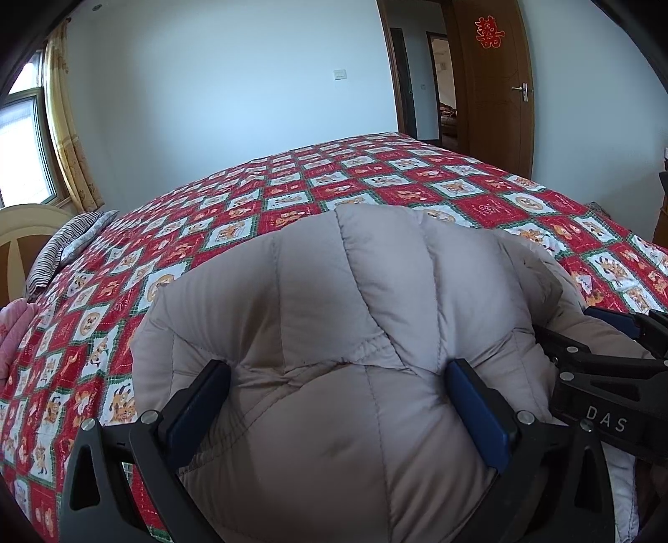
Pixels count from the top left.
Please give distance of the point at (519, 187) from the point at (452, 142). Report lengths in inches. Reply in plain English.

As the crow flies, the point at (519, 187) to the point at (452, 142) is 145.8 inches.

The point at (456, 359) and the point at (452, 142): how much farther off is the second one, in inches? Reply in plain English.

The depth of the point at (452, 142) minus the depth of the point at (456, 359) comes out to 120.1 inches.

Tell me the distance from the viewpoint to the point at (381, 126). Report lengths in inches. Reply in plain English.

As far as I can tell, the point at (381, 126) is 69.0 inches from the camera.

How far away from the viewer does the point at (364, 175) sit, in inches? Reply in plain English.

Looking through the camera, the point at (364, 175) is about 19.3 inches away.

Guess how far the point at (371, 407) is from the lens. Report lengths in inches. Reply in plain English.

The depth at the point at (371, 407) is 3.2 inches.

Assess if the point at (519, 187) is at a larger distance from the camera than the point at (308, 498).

Yes.

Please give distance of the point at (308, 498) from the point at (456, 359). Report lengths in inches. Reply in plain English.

The straight-line distance between the point at (308, 498) and the point at (456, 359) is 3.0 inches.

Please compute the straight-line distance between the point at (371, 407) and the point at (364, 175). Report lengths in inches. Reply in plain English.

As the crow flies, the point at (371, 407) to the point at (364, 175) is 19.3 inches.

